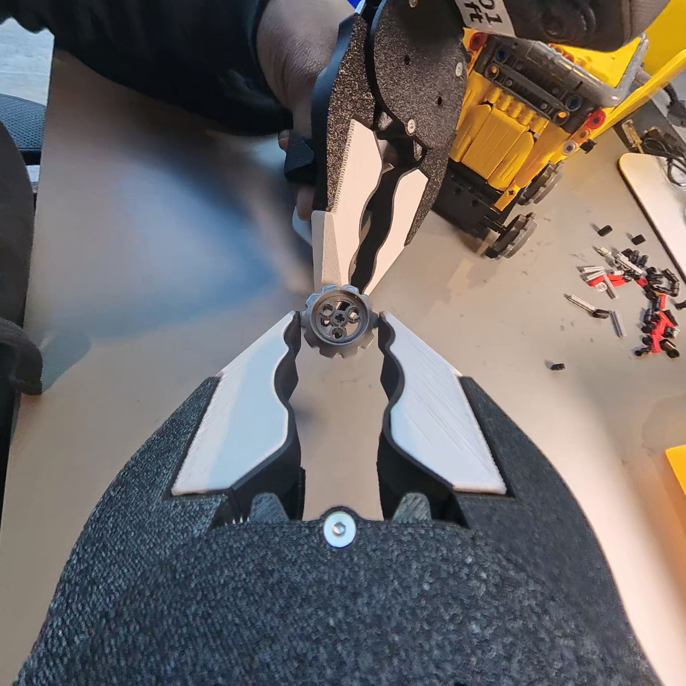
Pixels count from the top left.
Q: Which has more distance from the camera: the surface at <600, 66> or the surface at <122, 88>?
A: I'd go with the surface at <122, 88>.
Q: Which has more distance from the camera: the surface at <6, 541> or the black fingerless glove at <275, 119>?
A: I'd go with the black fingerless glove at <275, 119>.
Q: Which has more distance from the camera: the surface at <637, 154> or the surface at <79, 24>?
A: I'd go with the surface at <637, 154>.
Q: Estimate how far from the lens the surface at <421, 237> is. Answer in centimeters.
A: I'd estimate 23.8 centimetres.
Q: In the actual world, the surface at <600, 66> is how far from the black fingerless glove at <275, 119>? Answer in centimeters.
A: My estimate is 21.5 centimetres.
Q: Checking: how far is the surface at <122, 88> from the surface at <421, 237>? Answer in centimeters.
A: Around 26.7 centimetres, point to point.
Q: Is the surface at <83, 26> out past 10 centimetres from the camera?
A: Yep
